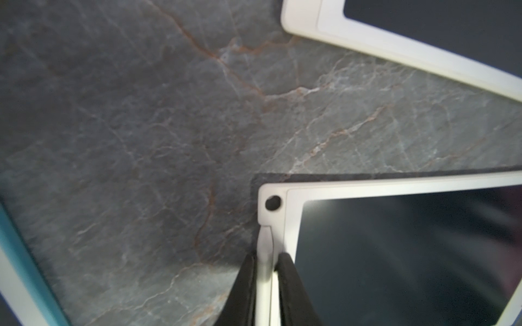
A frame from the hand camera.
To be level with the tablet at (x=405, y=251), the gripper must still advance 11 millimetres.
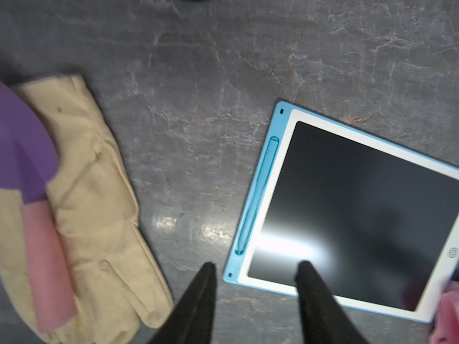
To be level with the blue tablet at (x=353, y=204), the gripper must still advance 126 millimetres.
